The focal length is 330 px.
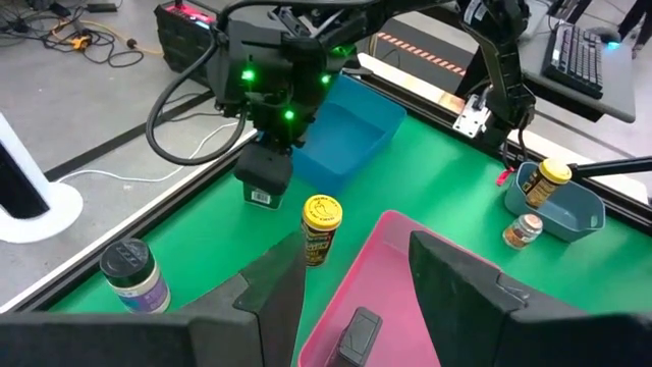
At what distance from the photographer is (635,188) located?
2.378 feet

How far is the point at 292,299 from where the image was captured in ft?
0.278

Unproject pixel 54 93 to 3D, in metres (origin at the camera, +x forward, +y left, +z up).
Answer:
(1.839, 1.546, 0.526)

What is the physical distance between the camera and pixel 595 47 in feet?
3.481

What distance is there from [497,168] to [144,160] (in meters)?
1.592

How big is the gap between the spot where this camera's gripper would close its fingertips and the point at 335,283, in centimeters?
37.5

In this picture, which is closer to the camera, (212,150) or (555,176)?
(555,176)

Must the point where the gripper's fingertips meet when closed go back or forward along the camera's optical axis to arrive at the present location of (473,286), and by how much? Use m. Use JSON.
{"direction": "back", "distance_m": 0.042}

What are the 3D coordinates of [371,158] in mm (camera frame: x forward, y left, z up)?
(624, -80, 53)

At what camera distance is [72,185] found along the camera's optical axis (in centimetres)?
147.7

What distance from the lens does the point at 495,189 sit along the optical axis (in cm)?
65.8

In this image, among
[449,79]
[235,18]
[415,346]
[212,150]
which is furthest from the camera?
[449,79]

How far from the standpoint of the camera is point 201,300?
0.206 feet

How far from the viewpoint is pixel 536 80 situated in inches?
35.86

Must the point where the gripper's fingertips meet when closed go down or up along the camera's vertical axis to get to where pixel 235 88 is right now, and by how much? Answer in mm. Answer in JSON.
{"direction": "up", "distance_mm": 112}

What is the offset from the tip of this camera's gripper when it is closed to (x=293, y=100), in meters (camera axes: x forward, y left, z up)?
(0.247, 0.048, 0.112)

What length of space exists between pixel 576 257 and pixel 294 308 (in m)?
0.669

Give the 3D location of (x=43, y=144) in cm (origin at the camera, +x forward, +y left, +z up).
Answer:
(159.9, 139.9, 20.8)

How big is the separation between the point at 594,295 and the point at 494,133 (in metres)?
0.347

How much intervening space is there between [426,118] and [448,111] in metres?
0.075

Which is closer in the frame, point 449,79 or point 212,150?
point 212,150

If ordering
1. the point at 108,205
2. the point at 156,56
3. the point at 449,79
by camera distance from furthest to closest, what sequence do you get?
the point at 449,79, the point at 156,56, the point at 108,205

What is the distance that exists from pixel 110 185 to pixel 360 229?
1.443 m

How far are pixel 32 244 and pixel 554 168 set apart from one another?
1717 mm

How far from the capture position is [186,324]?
36mm

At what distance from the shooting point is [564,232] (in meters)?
0.579

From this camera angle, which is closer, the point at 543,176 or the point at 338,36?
the point at 338,36
